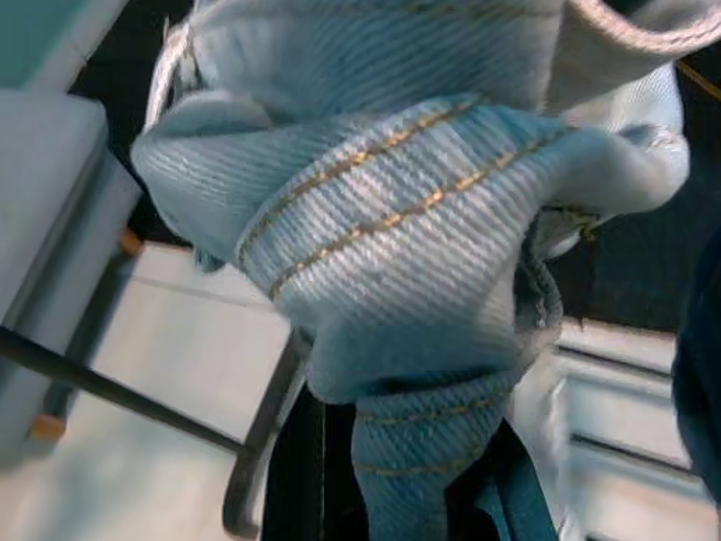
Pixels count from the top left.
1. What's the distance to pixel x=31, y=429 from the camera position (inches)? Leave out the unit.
33.9
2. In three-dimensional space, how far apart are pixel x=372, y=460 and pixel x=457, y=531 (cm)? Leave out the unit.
1.4
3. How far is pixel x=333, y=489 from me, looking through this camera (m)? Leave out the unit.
0.068
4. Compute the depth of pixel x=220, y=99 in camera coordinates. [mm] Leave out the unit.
70
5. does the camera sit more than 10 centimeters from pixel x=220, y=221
No
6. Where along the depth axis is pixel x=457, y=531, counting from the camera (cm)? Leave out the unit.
6.8
